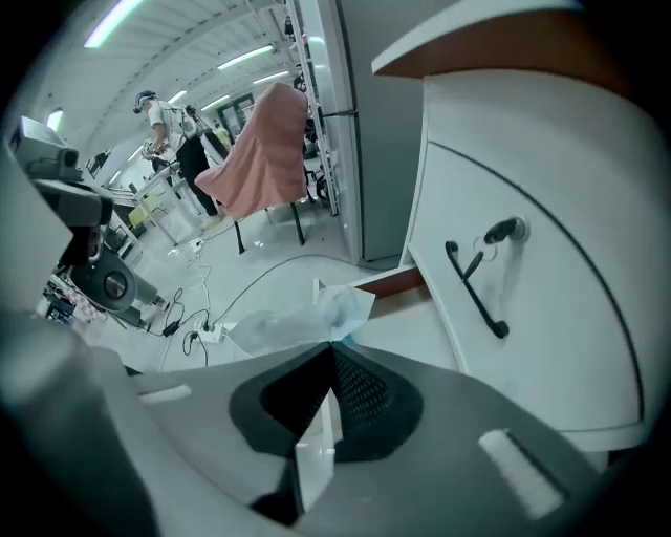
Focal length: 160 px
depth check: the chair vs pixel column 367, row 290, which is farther chair
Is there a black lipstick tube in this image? No.
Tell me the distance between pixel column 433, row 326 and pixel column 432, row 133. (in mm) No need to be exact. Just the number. 383
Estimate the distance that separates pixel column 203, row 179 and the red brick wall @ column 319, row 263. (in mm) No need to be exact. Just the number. Not in the image.
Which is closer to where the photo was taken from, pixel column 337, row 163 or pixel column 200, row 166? pixel column 337, row 163
